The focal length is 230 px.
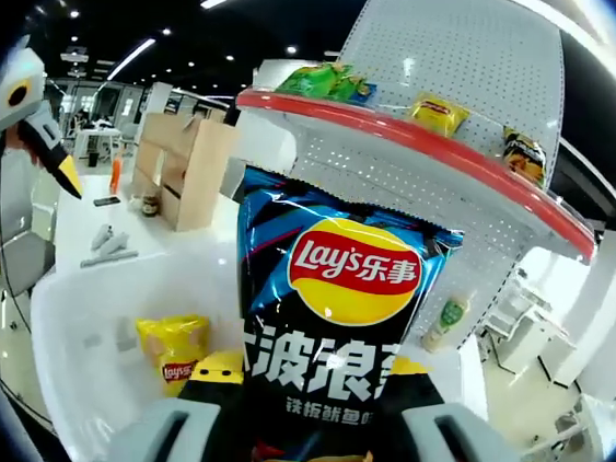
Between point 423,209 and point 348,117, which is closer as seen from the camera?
point 348,117

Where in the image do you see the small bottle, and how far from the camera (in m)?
[448, 322], 0.411 m

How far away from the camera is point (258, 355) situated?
70 millimetres

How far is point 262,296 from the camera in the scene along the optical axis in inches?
3.27

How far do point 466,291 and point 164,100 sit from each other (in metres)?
7.186

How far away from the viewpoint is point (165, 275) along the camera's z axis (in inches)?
13.84

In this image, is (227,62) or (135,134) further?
(135,134)

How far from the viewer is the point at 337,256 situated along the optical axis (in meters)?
0.089

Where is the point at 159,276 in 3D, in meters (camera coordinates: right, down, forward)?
(-0.264, 0.077, 0.342)

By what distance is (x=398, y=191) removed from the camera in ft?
1.808

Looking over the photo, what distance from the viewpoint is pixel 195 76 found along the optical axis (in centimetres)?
404.0

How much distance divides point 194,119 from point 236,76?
426.9cm

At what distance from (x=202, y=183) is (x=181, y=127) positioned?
0.903ft

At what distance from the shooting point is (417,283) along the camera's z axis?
0.081 m

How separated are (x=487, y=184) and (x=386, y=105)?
1.427 feet

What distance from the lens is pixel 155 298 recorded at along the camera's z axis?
347 millimetres

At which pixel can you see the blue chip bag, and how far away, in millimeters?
(333, 349), 68 millimeters

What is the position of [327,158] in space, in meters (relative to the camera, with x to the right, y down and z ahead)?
(0.056, -0.211, 0.643)

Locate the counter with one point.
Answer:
[86, 316]

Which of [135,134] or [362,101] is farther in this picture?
[135,134]
